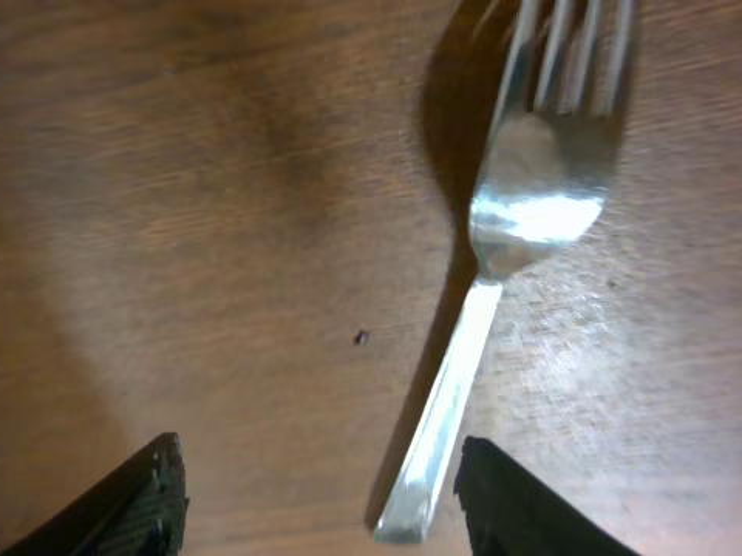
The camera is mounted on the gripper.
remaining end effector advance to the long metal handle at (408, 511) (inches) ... 2.2
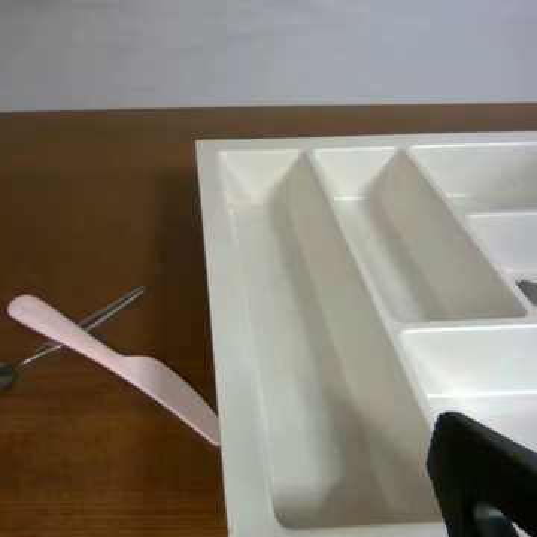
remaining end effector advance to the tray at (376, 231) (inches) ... 11.9
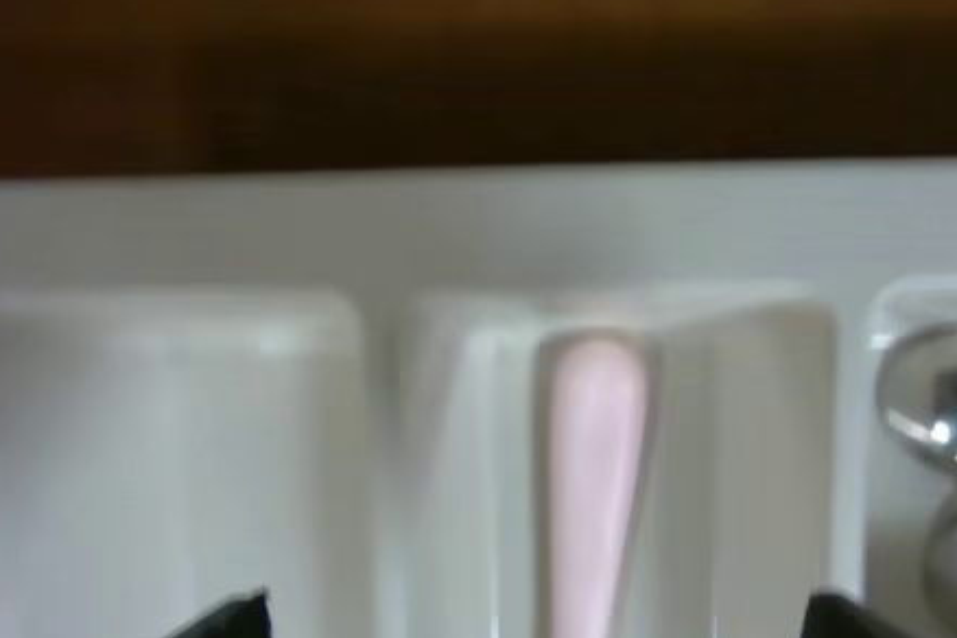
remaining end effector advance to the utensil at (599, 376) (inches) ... 3.3
